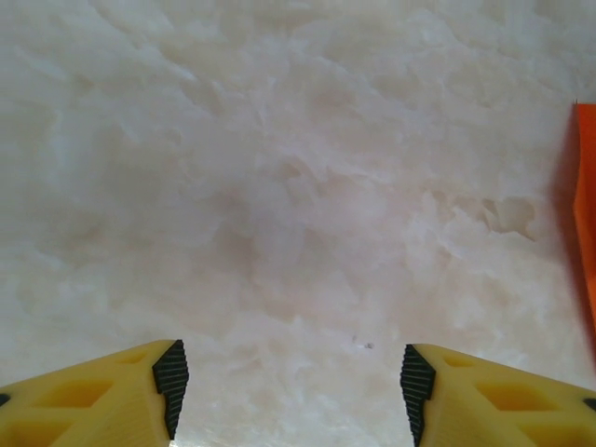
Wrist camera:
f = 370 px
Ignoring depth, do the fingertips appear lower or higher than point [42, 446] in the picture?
The fingertips are higher in the picture.
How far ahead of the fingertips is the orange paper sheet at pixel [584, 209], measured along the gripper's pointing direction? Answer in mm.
Still 142 millimeters.
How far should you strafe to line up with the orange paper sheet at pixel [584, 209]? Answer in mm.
For the orange paper sheet at pixel [584, 209]: 183 millimeters right.
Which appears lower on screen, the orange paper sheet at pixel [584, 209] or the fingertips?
The fingertips are lower in the image.
